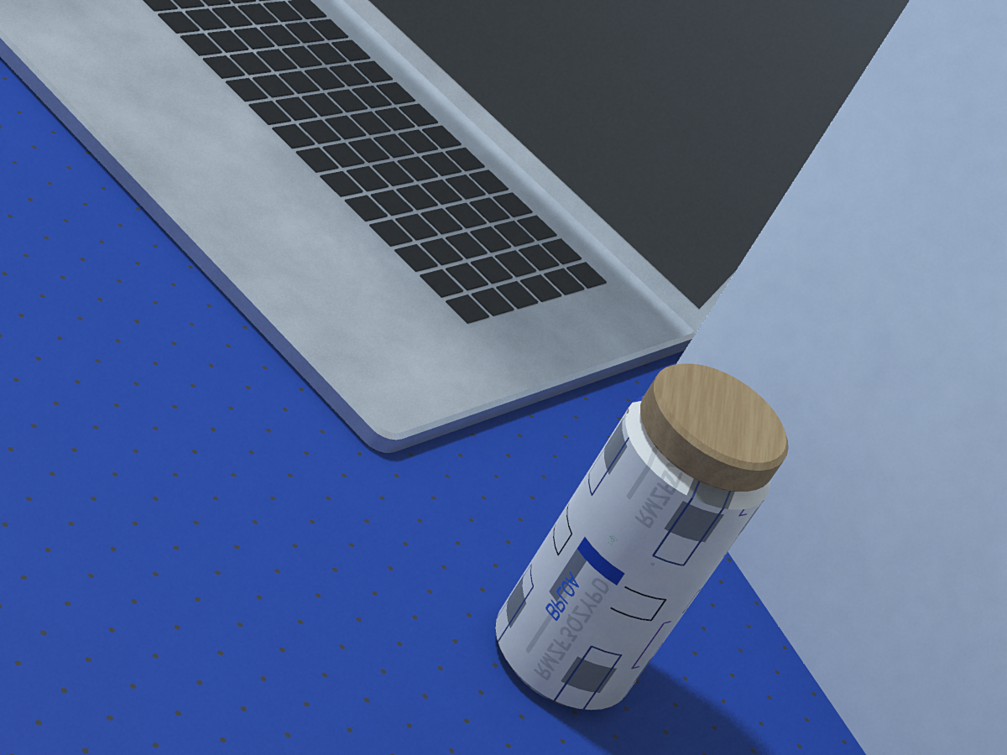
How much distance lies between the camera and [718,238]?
107.1 cm

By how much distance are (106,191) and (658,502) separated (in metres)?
0.334

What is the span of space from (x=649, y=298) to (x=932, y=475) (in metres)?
0.249

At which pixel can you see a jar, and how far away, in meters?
(641,536), 0.769 meters

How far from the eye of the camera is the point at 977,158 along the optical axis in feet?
2.758

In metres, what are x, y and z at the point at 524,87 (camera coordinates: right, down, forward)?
(0.012, -0.156, 1.123)

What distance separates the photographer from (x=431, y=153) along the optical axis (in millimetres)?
1083

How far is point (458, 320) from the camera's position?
97.9 centimetres

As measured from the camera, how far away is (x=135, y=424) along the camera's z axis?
842 mm

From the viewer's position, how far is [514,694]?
82.0cm

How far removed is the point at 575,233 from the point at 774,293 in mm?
181

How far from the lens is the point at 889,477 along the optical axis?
2.880 ft

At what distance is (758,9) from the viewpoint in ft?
3.573

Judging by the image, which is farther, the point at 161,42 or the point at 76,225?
the point at 161,42

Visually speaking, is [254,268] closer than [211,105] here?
Yes

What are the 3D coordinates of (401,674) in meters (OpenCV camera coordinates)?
(-0.039, 0.114, 0.800)

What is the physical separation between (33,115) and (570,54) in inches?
11.73

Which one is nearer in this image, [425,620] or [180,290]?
[425,620]
